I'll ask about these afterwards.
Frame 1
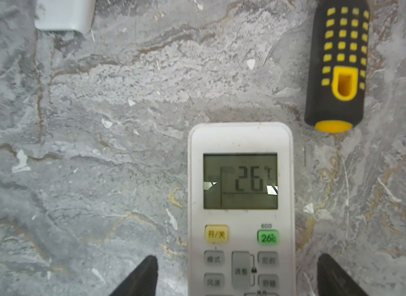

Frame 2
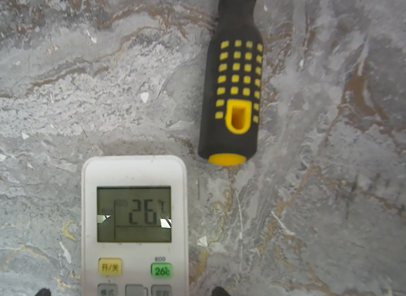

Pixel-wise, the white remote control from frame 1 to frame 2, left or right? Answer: Left.
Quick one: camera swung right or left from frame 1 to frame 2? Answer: Right.
